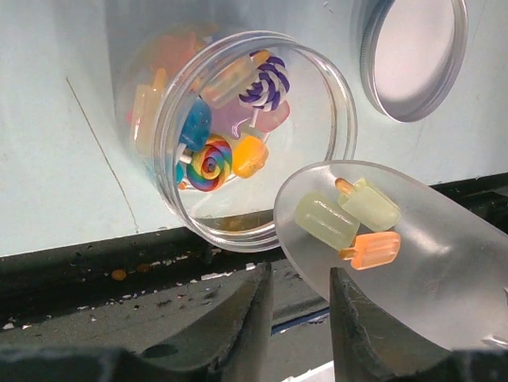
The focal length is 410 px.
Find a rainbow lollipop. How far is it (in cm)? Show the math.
Pixel: (209, 169)
Endpoints: (192, 185), (230, 146)
Span in pixels = sqrt((230 - 192)**2 + (185 - 146)**2) = 54 px
Actual span ~ 2.7 cm
Distance = focal length * actual span / span in pixels = 410 * 2.7 / 54 = 20.5 cm
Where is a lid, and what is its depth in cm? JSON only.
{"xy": [414, 37], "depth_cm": 25.1}
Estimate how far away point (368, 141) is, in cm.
26.9
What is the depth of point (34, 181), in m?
0.164
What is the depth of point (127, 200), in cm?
19.1
